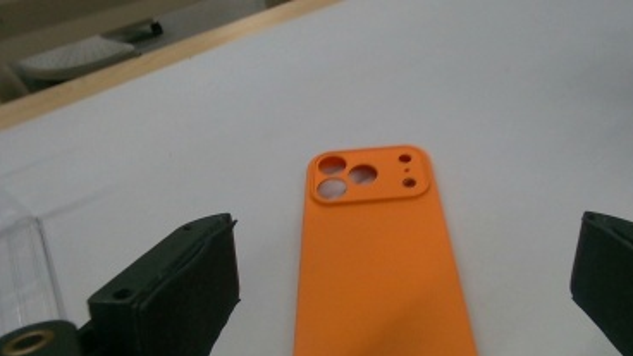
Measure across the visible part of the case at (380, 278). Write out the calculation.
True size: about 7.6 cm
Endpoints: (300, 278), (458, 278)
Size in pixels = 458 - 300 = 158 px
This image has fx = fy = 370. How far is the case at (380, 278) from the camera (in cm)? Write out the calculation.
Depth = focal length * true size / size in pixels = 370 * 7.6 / 158 = 17.8 cm
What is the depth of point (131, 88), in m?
0.33
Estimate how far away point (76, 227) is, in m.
0.23
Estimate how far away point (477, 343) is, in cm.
16.5
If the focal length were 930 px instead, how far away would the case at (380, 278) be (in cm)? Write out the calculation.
Depth = focal length * true size / size in pixels = 930 * 7.6 / 158 = 44.7 cm
